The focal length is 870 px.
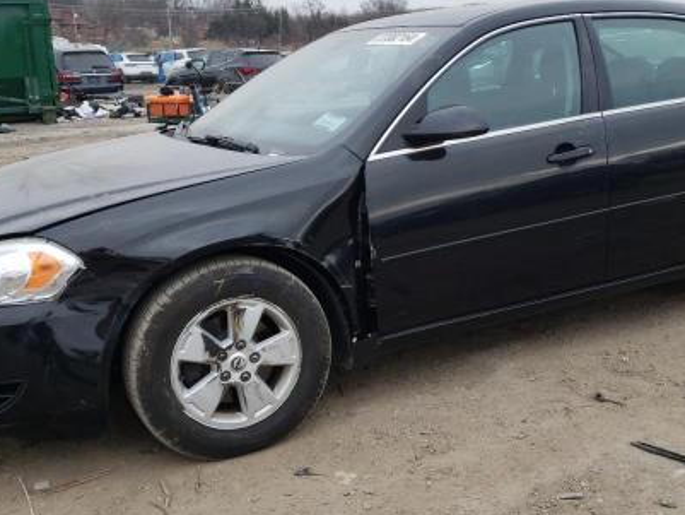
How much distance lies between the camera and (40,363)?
9.29 feet

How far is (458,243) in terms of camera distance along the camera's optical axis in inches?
134

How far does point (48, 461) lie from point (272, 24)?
187 feet

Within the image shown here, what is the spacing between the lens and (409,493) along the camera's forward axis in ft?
9.42

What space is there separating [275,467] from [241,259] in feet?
2.44

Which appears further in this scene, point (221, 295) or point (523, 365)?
point (523, 365)

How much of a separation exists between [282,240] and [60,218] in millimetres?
749

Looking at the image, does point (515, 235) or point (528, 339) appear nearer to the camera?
point (515, 235)

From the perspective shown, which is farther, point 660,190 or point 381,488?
point 660,190

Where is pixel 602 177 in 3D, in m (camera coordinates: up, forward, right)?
(0.34, 3.70, 1.11)

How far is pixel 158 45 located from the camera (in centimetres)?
6180

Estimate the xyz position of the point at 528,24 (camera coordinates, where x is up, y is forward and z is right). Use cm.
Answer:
(101, 374, 81)

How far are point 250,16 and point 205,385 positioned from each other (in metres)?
59.3

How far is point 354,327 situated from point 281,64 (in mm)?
1770

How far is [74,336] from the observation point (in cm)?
285

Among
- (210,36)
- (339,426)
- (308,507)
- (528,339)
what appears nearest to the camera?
(308,507)

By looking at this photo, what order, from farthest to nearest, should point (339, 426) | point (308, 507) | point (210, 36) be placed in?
point (210, 36)
point (339, 426)
point (308, 507)

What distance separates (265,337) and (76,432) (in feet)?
2.34

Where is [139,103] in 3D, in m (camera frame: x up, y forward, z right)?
(3.47, 19.79, -4.58)

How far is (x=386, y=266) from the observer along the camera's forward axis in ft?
10.8

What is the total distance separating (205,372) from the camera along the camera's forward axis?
10.1ft

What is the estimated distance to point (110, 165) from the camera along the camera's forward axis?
3.57 metres

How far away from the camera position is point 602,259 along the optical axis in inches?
149
